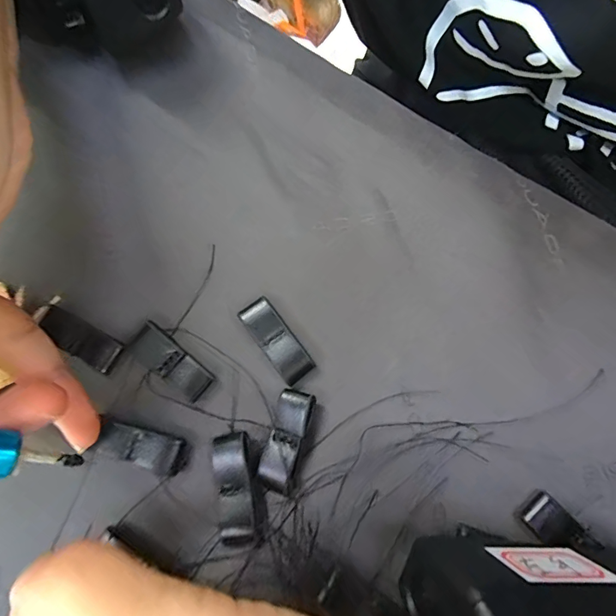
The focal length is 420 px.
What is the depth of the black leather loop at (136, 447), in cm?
12.4
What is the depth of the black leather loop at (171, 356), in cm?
13.1
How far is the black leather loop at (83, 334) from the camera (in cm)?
13.1
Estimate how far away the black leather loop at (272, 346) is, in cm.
13.1
